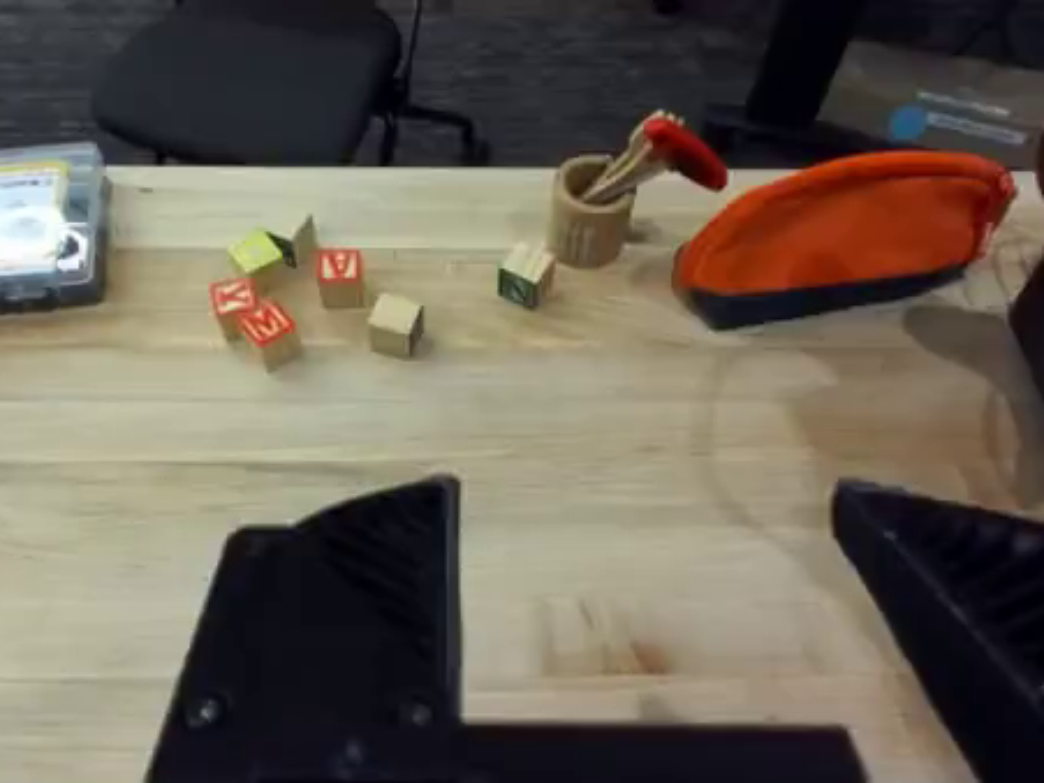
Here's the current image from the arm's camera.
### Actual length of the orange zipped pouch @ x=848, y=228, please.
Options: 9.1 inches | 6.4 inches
9.1 inches

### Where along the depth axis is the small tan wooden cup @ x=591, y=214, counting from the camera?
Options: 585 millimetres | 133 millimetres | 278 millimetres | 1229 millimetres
585 millimetres

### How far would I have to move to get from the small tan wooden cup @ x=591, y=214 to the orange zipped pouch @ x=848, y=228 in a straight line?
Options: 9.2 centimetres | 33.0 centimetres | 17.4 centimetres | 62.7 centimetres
17.4 centimetres

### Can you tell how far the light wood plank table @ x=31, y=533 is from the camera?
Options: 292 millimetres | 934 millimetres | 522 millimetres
522 millimetres

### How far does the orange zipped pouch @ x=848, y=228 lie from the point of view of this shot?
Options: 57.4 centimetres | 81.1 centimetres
57.4 centimetres

